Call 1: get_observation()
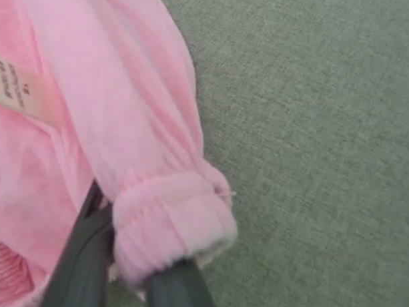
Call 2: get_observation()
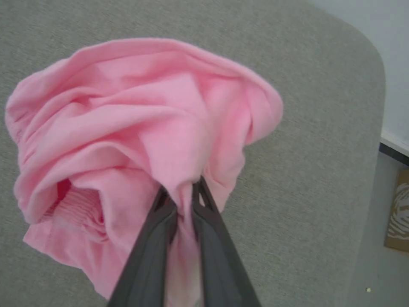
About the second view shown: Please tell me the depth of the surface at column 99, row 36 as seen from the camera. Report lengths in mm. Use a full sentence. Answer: The surface at column 99, row 36 sits 193 millimeters from the camera.
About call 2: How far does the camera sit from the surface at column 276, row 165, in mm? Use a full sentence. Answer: From the lens, the surface at column 276, row 165 is about 217 millimeters away.
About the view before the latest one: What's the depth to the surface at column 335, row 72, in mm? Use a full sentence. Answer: In camera coordinates, the surface at column 335, row 72 has a depth of 195 millimeters.
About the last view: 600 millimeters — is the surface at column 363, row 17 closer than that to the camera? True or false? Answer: True
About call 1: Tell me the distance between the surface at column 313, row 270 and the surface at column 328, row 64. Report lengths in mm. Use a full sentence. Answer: A string stretched from the surface at column 313, row 270 to the surface at column 328, row 64 would measure 111 millimeters.
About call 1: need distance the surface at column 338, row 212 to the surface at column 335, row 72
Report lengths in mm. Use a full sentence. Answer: The segment joining the surface at column 338, row 212 and the surface at column 335, row 72 has a length of 81 millimeters.
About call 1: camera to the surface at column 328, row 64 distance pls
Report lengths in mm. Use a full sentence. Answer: The camera is separated from the surface at column 328, row 64 by 197 millimeters.
